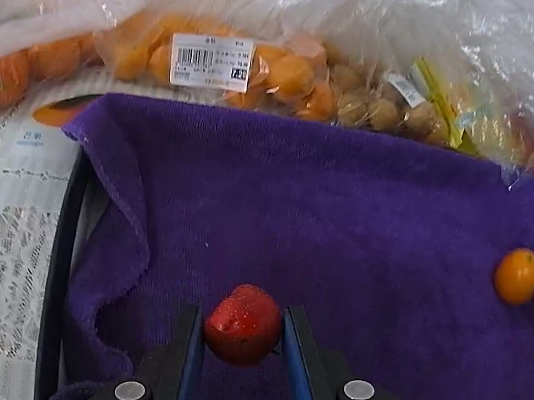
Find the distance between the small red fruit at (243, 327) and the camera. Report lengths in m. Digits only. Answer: 0.106
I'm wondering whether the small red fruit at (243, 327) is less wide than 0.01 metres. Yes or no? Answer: No.
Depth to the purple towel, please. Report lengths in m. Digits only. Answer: 0.220
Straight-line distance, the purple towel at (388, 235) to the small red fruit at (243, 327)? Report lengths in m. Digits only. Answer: 0.144
